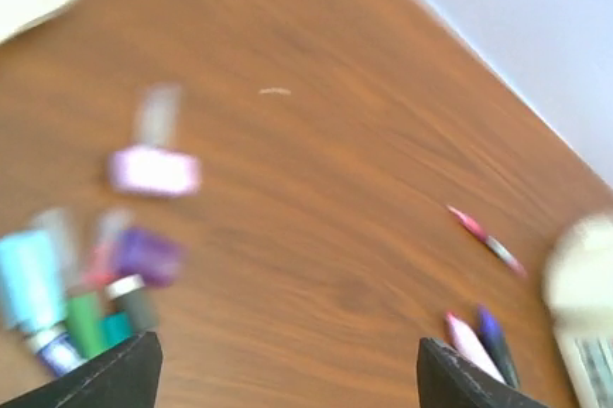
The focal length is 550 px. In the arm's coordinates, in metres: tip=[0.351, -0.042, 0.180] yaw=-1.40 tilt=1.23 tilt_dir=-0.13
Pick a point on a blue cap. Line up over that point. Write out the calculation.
Blue cap: pixel (20, 263)
Where the gripper would land: (74, 378)
Error right in the image ≈ -0.036 m
Error up in the image ≈ 0.049 m
Image right, in the arm's axes = (cos(yaw), sin(yaw)) = (cos(-1.40), sin(-1.40)) = (0.170, -0.985)
Image up, in the arm's axes = (-sin(yaw), cos(yaw)) = (0.985, 0.170)
Move = error right * image right + error up * image up = -0.036 * (0.170, -0.985) + 0.049 * (0.985, 0.170) = (0.042, 0.044) m
New position = tip + move = (0.351, -0.042) + (0.042, 0.044) = (0.393, 0.002) m
Distance to move = sqrt(0.042^2 + 0.044^2) = 0.061 m
Lined up before the move (within 0.02 m)? 0.061 >= 0.02, so no
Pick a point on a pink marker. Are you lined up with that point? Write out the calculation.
Pink marker: pixel (466, 338)
Where the gripper would land: (74, 378)
Error right in the image ≈ 0.325 m
Error up in the image ≈ 0.048 m
Image right, in the arm's axes = (cos(yaw), sin(yaw)) = (cos(-1.40), sin(-1.40)) = (0.170, -0.985)
Image up, in the arm's axes = (-sin(yaw), cos(yaw)) = (0.985, 0.170)
Move = error right * image right + error up * image up = 0.325 * (0.170, -0.985) + 0.048 * (0.985, 0.170) = (0.103, -0.312) m
New position = tip + move = (0.351, -0.042) + (0.103, -0.312) = (0.454, -0.354) m
Distance to move = sqrt(0.103^2 + (-0.312)^2) = 0.329 m
Lined up (within 0.02 m)? 0.329 >= 0.02, so no
